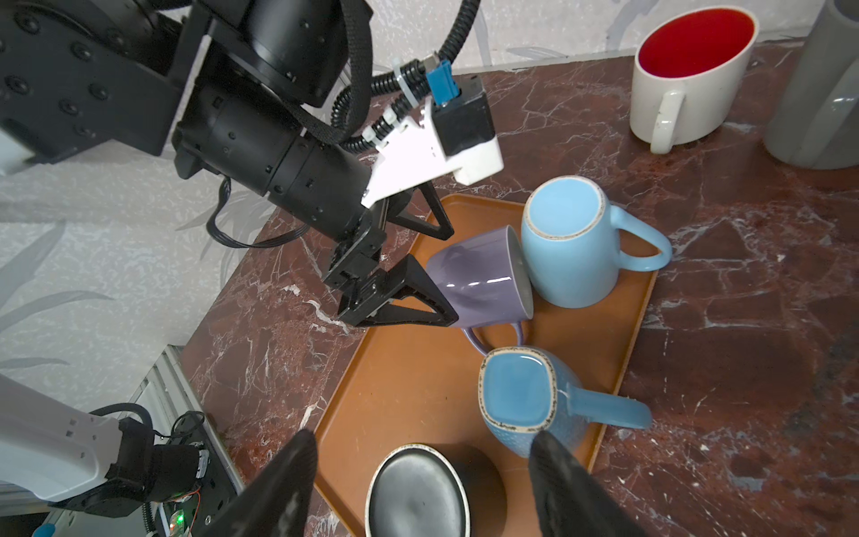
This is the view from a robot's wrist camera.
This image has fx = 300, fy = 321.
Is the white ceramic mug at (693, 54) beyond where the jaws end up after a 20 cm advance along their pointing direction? Yes.
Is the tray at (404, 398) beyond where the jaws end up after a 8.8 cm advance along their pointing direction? Yes.
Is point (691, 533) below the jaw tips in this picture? Yes.
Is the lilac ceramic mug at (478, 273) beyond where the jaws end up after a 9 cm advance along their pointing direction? Yes.
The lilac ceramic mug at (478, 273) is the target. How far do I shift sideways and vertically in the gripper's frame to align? Right: 5.7 cm, down: 3.6 cm.
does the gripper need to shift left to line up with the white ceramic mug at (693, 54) No.
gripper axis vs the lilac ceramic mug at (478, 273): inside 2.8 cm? No.
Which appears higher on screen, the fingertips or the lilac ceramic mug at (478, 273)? The lilac ceramic mug at (478, 273).
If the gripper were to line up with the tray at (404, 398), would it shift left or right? left
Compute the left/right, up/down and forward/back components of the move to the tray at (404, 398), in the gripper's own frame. Left: 1.3 cm, down: 18.9 cm, forward: 18.5 cm.
